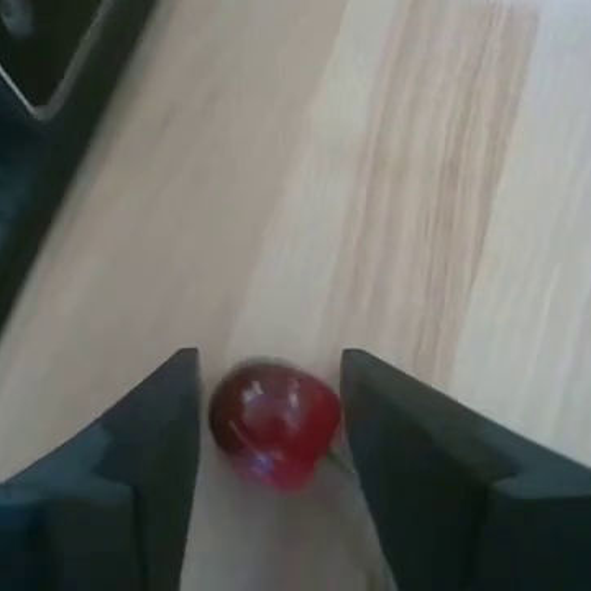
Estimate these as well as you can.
> How wide should I open the fingers to get around the cherry near (274, 404)? Roughly is fine.
Approx. 2 centimeters.
